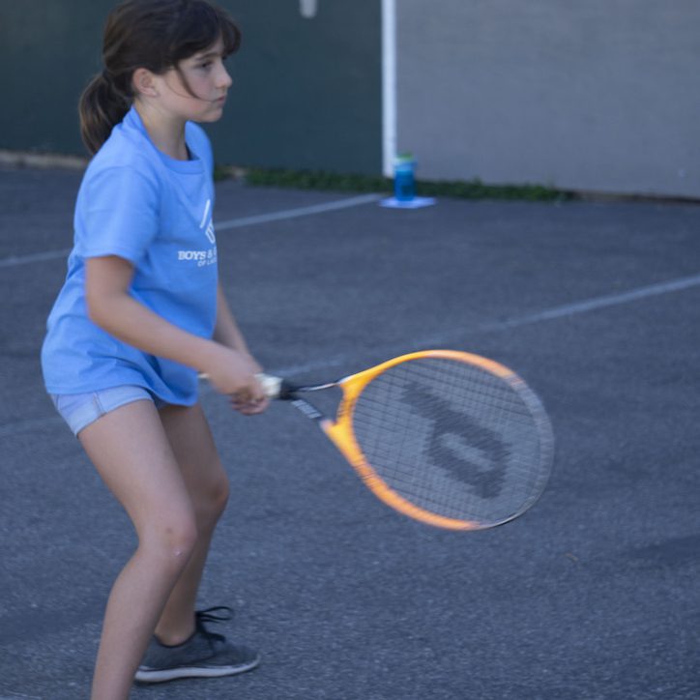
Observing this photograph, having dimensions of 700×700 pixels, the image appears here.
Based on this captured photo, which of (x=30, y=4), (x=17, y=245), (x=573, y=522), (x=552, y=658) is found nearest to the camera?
(x=552, y=658)

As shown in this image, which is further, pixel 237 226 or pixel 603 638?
pixel 237 226

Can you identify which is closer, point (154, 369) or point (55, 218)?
point (154, 369)

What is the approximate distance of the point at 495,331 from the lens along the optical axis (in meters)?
14.5

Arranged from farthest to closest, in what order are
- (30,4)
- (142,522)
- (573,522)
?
(30,4) → (573,522) → (142,522)

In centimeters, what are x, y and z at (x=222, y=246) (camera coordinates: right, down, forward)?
(-93, -76, 2002)

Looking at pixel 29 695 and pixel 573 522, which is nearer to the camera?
pixel 29 695

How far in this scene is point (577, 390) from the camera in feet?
40.3

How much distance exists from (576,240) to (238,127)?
8331 millimetres

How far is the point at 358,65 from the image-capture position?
2523cm

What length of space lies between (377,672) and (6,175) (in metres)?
22.2

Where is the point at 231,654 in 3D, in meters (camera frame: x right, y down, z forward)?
(-0.32, 0.82, 7.41)

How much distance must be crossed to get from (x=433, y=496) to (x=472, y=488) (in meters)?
0.10

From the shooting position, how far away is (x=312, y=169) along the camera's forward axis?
26.2 meters

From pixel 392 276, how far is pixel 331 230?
11.8 ft

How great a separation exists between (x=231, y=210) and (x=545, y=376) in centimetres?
1090

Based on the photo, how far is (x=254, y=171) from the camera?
26812 mm

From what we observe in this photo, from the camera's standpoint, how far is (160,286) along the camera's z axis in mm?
6180

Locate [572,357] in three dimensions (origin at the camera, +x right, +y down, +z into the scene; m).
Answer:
(1.09, 0.04, 13.39)

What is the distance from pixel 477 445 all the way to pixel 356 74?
61.1 feet

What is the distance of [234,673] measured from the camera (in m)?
7.36

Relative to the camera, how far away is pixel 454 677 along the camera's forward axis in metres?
7.27

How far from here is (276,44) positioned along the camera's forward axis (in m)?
26.2
